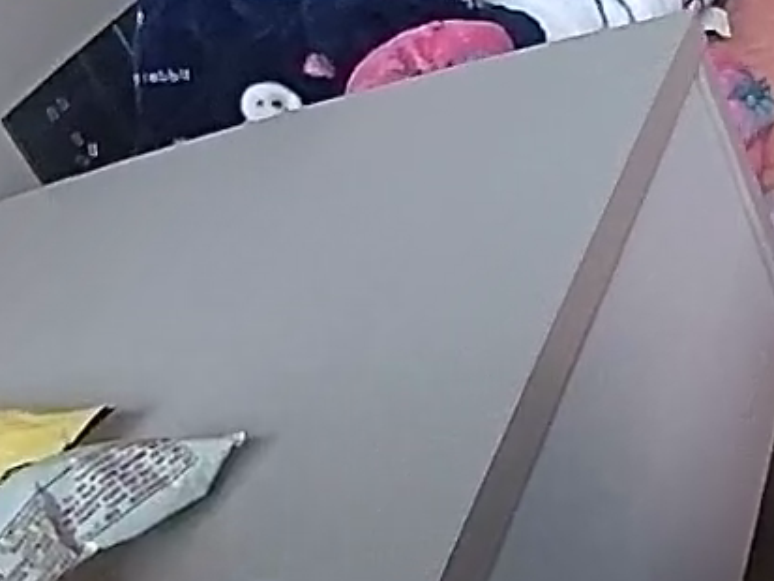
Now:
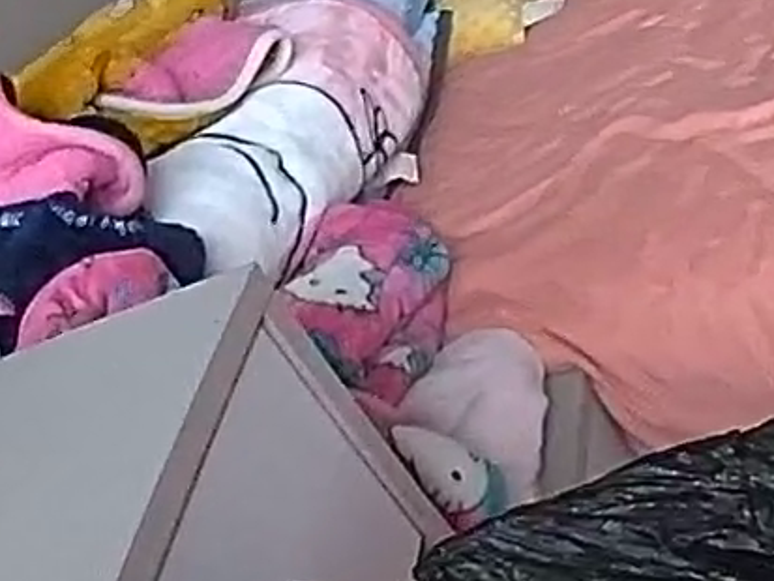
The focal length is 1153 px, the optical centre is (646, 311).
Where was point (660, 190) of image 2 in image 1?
out of view
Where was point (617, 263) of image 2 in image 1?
out of view
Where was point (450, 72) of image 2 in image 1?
out of view
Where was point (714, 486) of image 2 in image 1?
out of view
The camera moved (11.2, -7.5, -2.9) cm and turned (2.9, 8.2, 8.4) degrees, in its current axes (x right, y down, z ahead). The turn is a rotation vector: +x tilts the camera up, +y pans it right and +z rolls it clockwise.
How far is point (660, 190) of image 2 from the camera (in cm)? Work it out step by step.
In image 1: out of view, so can't triangulate
Depth by eye ~ 96.2 cm
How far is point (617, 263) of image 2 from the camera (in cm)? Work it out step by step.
In image 1: out of view, so can't triangulate
Depth by eye ~ 89.7 cm
